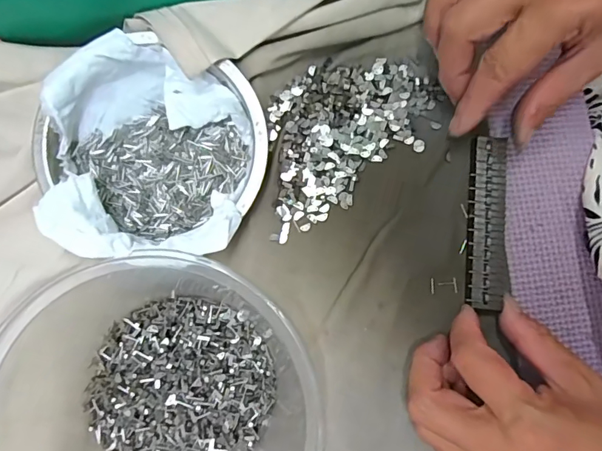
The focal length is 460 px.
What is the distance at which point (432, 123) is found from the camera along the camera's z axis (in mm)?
272

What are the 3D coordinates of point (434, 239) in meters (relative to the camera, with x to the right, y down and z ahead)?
(0.078, 0.008, 0.265)

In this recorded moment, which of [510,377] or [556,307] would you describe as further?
[556,307]

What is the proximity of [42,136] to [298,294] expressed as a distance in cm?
16.3

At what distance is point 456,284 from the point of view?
261mm

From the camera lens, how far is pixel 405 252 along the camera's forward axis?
264 mm

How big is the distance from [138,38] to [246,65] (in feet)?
0.197

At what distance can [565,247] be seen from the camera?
270 mm

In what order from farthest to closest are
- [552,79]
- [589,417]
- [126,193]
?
[126,193] > [552,79] > [589,417]

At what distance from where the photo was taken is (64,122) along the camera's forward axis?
0.819 feet

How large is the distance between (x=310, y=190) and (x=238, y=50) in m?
0.088

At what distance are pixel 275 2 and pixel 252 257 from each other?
14.7cm

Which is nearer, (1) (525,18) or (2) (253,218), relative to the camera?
(1) (525,18)

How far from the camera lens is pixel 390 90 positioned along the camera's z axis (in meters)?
0.272

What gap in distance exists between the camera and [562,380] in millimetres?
217

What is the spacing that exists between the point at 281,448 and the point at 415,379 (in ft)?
0.273

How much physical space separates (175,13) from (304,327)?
186mm

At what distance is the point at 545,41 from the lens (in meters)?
0.206

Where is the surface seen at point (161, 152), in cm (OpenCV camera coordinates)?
(-8.2, -4.3, 26.8)

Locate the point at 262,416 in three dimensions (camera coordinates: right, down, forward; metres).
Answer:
(-0.021, 0.105, 0.250)

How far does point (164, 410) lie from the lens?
0.768ft

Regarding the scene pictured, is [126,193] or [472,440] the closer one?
[472,440]

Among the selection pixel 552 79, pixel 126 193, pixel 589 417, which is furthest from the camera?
pixel 126 193
